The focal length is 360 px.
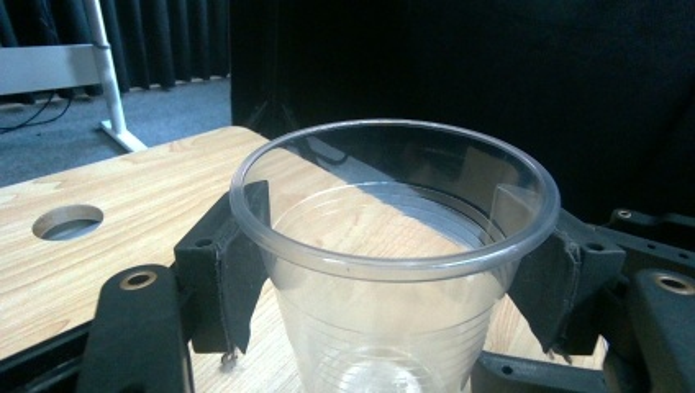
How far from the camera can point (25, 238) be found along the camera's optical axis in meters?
0.285

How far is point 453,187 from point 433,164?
10 millimetres

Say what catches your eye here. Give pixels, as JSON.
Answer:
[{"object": "clear plastic cup", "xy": [386, 326]}]

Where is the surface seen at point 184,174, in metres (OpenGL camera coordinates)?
(-0.181, 0.025, -0.395)

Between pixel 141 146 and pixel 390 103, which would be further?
pixel 141 146

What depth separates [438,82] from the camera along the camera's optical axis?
1120 millimetres

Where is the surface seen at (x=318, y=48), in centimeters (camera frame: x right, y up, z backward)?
(-11.1, 57.1, -136.1)

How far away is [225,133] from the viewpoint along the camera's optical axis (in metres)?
0.490

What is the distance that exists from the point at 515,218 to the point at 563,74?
1018 mm

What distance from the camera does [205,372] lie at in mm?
221

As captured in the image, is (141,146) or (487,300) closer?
(487,300)

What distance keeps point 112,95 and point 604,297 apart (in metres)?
1.769

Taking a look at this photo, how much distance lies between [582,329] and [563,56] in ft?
3.390

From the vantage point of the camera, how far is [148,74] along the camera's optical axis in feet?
6.661

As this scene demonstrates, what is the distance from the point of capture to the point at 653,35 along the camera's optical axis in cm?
78.0

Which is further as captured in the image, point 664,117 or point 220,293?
point 664,117

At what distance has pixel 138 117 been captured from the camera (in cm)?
176.8

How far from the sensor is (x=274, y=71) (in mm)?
1327
